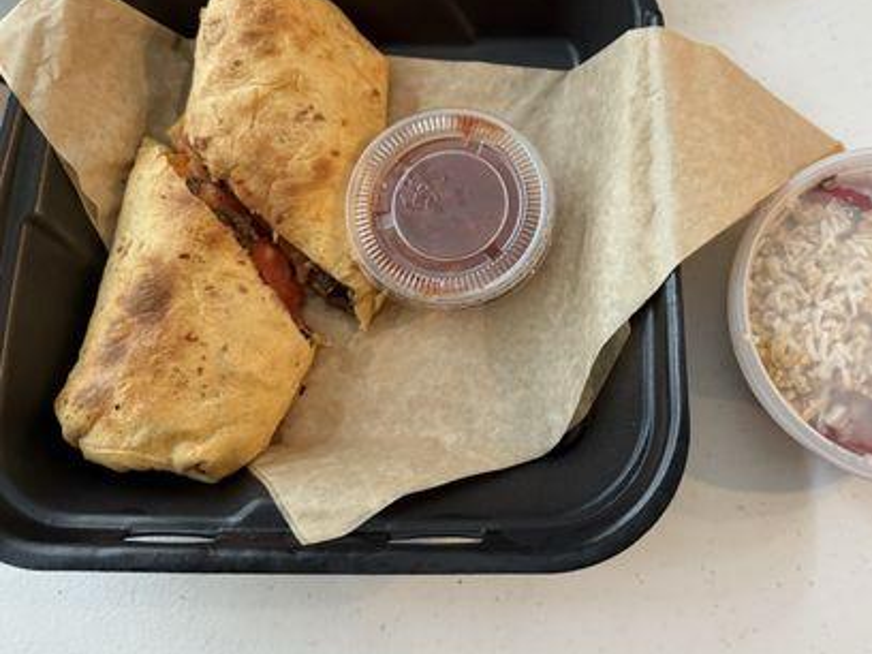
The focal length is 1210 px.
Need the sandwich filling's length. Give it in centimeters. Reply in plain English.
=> Physically, the sandwich filling is about 8 cm in length.
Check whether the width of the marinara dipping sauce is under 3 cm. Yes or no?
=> no
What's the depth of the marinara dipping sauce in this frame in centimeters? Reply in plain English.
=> Measured from the camera, the marinara dipping sauce is 41 cm away.
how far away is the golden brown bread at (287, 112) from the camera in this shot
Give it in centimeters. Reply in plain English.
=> The golden brown bread at (287, 112) appears at a camera distance of 40 cm.
